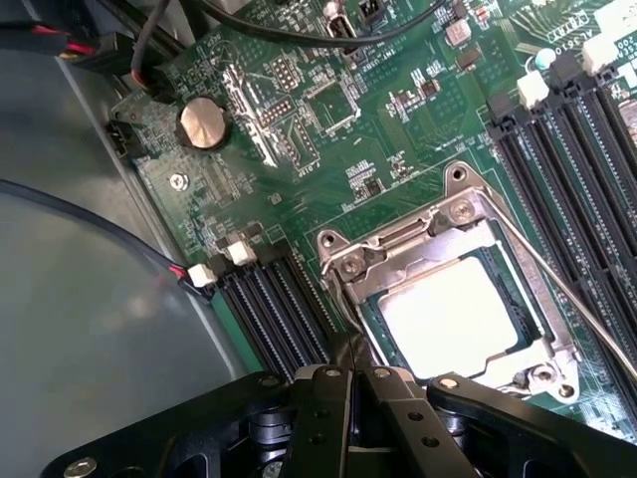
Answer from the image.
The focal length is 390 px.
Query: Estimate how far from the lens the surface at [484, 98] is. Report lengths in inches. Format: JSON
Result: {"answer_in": 5.5}
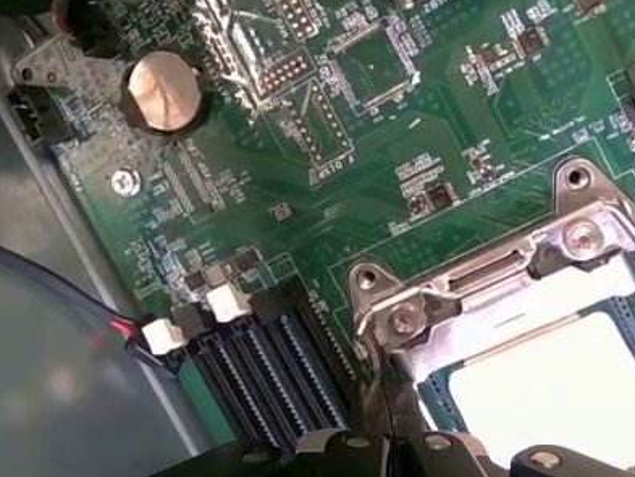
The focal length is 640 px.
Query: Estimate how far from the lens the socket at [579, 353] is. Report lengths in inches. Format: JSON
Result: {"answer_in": 5.8}
